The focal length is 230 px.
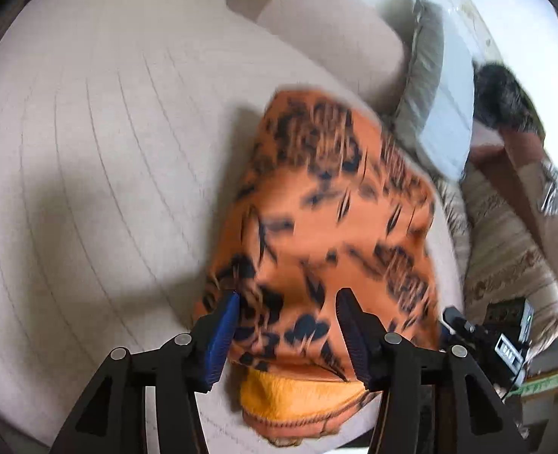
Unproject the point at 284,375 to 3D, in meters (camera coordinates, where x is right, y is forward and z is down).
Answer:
(0.003, 0.121, 0.089)

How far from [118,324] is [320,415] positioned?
156 millimetres

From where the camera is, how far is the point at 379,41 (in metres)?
0.471

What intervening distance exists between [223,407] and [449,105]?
865 millimetres

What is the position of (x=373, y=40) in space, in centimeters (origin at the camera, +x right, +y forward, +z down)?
(26.0, 46.5, -53.0)

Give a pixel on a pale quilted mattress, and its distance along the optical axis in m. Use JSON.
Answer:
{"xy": [95, 164], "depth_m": 0.141}

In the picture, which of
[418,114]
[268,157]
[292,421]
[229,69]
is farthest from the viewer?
[418,114]

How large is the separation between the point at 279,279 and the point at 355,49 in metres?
0.641

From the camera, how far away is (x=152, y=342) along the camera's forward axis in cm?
13.3

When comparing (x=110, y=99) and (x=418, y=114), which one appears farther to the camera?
(x=418, y=114)

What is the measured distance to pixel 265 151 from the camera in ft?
0.612

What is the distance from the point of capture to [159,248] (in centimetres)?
15.9

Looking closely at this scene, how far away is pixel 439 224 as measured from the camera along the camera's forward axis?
59.9 cm

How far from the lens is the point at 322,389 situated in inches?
5.10

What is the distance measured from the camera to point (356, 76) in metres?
0.539

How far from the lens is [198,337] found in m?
0.076

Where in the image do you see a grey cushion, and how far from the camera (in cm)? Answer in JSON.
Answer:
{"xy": [425, 77], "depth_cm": 47.9}

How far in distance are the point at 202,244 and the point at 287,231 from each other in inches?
2.72

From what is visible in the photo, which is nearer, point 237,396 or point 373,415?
point 237,396
